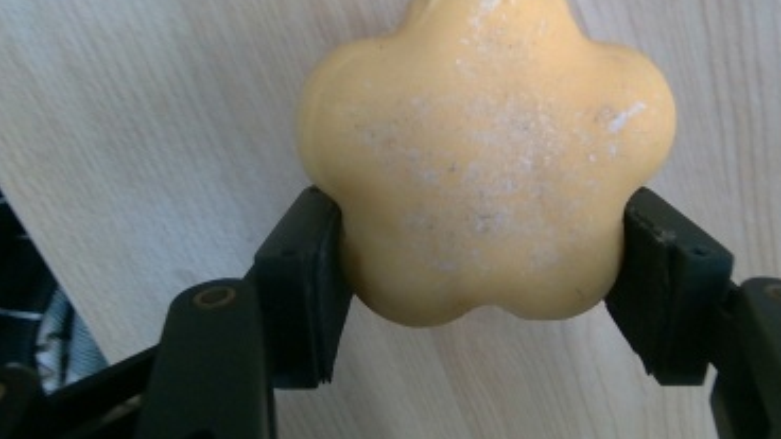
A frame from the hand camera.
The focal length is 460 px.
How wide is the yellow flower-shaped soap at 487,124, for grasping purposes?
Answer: Looks like 6.3 cm.
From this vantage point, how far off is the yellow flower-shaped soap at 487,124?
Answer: It's 7.2 cm away.
